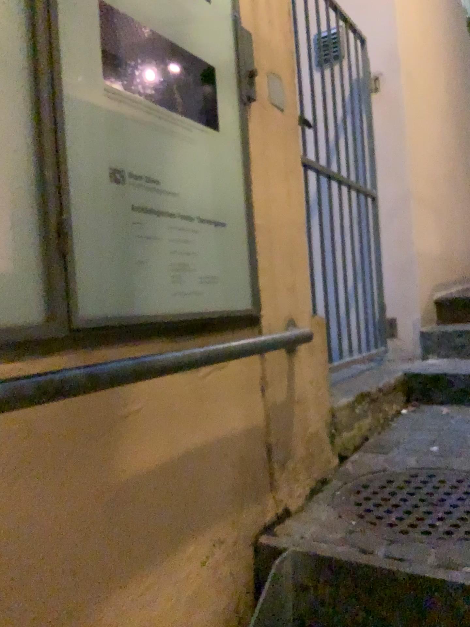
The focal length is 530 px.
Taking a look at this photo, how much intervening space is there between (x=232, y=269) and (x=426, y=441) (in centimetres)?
113

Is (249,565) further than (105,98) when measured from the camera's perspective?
Yes

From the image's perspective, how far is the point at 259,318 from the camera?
54.3 inches

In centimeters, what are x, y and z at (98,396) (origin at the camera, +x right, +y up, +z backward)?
(-23, -15, -89)

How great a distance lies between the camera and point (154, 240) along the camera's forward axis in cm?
104

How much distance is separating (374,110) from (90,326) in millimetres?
2480

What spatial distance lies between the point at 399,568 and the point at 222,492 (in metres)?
0.40

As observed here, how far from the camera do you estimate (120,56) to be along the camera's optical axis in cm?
129

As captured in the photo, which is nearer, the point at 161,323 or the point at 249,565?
the point at 161,323

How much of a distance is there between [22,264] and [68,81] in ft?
1.07

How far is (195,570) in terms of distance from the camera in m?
1.08

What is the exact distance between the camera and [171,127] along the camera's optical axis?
1.10 metres

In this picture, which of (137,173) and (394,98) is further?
(394,98)

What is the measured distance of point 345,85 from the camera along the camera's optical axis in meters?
2.82

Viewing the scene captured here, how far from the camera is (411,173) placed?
2.98 m

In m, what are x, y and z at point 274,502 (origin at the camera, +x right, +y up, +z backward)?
(0.10, -0.51, -1.37)

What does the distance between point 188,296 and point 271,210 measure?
1.50ft

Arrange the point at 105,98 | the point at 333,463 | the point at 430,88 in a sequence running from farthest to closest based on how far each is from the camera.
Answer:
the point at 430,88 > the point at 333,463 > the point at 105,98

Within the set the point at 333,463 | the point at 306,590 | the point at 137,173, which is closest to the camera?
the point at 137,173

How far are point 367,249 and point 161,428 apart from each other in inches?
71.9

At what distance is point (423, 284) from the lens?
305 cm

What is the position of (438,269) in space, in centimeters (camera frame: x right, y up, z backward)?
(121, 22, -312)

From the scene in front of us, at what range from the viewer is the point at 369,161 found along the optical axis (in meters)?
2.89
